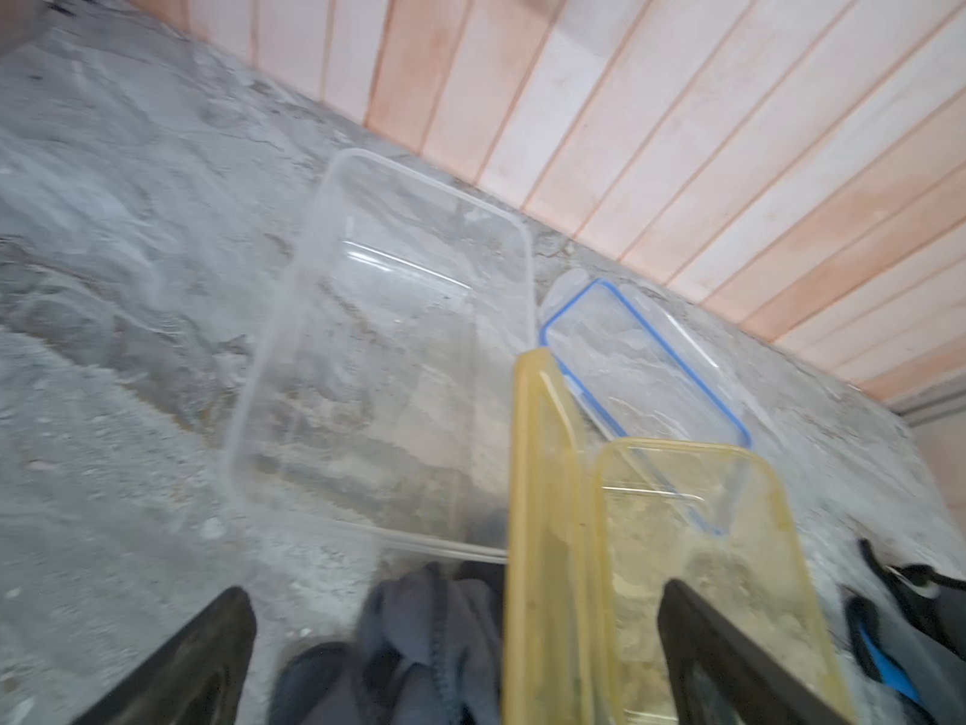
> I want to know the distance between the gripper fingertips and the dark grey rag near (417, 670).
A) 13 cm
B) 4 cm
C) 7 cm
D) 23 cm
A
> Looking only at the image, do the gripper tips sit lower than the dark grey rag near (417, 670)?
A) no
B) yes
A
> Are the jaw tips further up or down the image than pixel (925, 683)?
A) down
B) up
B
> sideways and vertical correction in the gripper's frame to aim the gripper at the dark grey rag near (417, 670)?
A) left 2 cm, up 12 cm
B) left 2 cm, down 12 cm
B
